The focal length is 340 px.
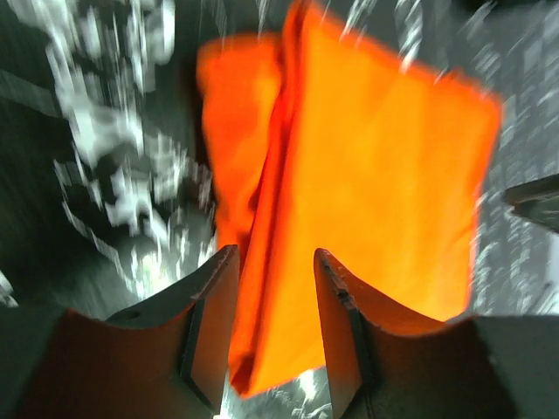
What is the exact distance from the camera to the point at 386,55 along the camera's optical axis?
0.763ft

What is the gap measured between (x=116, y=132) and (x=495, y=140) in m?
0.376

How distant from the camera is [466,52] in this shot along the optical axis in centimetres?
29.4

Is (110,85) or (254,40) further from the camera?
(254,40)

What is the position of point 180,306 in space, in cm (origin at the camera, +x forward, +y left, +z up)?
(8.2, 2.4, -2.3)

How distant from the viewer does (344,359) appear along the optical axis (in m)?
0.089

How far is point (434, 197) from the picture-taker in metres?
0.266

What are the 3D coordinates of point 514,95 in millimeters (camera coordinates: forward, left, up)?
(370, -257, 129)

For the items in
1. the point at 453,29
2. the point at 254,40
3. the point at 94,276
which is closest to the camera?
the point at 94,276

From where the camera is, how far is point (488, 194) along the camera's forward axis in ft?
1.247

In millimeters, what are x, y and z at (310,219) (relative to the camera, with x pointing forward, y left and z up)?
(188, -16, -4)

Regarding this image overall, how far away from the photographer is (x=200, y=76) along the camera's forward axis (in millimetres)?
158

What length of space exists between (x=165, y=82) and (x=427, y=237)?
0.707 ft

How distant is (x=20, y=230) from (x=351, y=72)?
18.3 centimetres

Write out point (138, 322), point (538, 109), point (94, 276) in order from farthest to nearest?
point (538, 109)
point (94, 276)
point (138, 322)

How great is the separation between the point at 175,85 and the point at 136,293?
0.327ft

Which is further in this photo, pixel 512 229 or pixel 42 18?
pixel 512 229

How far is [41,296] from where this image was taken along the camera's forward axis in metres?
0.139

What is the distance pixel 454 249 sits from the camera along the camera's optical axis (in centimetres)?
28.9

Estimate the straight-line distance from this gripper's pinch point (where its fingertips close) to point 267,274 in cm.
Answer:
3.6

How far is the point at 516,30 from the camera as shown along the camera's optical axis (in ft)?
1.121

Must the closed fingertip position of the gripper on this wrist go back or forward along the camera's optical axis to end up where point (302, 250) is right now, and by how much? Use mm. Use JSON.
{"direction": "forward", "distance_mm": 36}

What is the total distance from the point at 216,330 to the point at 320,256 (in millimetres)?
52

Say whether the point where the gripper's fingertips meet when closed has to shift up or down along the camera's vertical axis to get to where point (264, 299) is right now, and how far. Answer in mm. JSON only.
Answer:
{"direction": "down", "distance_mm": 27}

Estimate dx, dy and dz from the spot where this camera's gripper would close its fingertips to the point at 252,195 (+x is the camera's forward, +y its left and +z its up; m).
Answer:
(0.029, 0.013, 0.028)

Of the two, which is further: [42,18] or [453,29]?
[453,29]

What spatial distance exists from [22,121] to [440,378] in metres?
0.151
